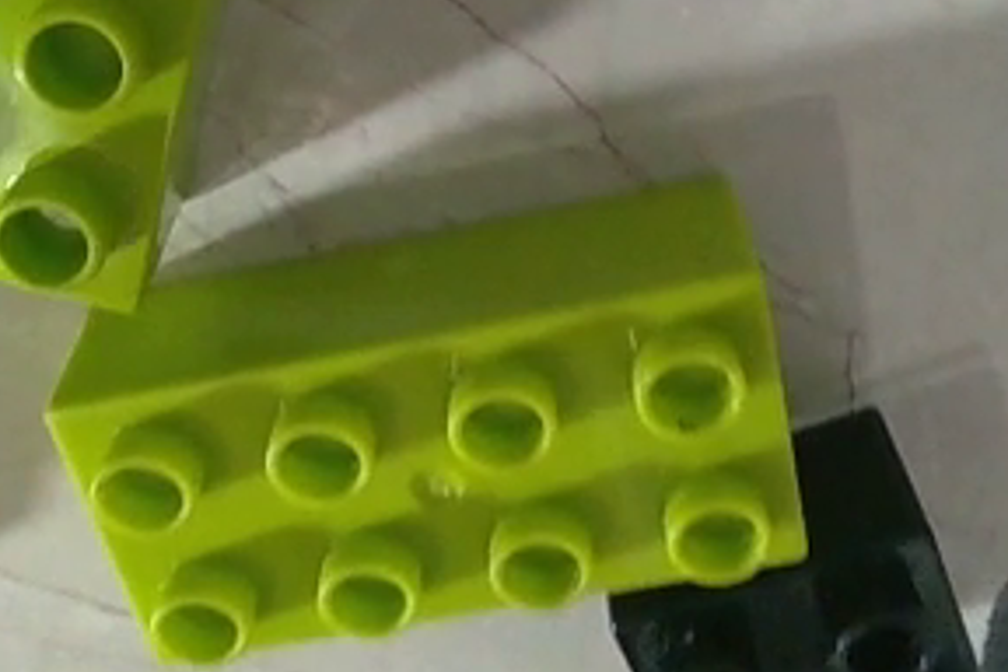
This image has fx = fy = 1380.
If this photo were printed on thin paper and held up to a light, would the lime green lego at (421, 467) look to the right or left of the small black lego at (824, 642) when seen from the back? Right.
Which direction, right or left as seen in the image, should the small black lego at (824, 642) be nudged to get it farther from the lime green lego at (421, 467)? Right.
